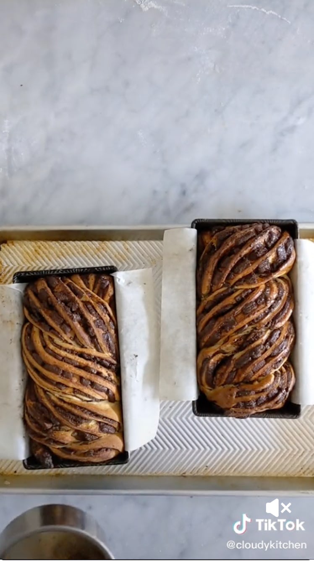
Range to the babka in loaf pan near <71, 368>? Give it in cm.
99.2 centimeters
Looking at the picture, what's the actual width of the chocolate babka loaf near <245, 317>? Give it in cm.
10.8 centimeters
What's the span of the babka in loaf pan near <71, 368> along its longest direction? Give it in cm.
22.6 centimeters
